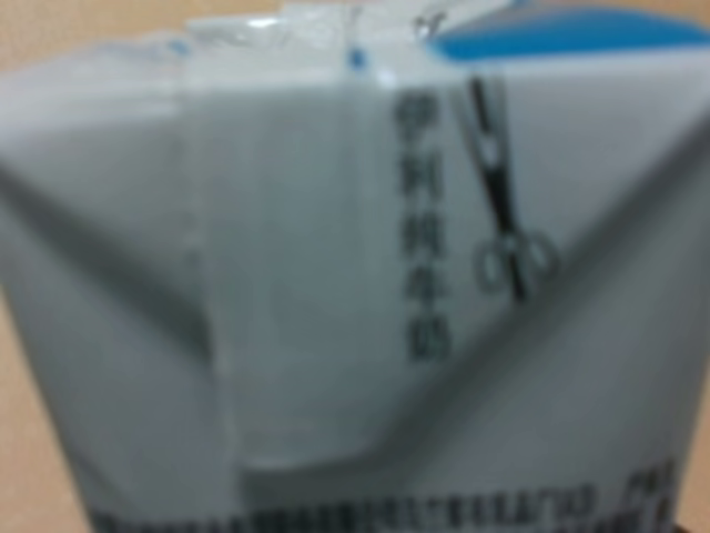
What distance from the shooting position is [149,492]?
96mm

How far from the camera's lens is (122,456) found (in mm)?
96
